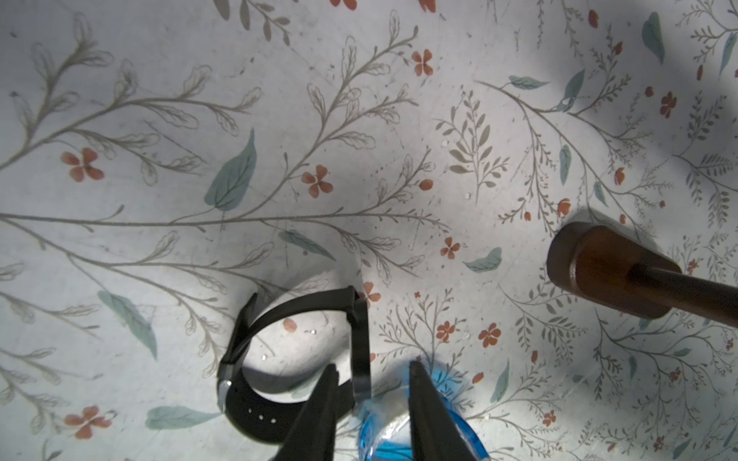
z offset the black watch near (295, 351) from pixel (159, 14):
3.8cm
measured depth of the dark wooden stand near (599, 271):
16.3cm
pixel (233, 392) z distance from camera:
11.3cm
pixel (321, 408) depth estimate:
7.2cm
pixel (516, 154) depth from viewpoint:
15.1cm
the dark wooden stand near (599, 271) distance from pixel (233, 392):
21.6cm
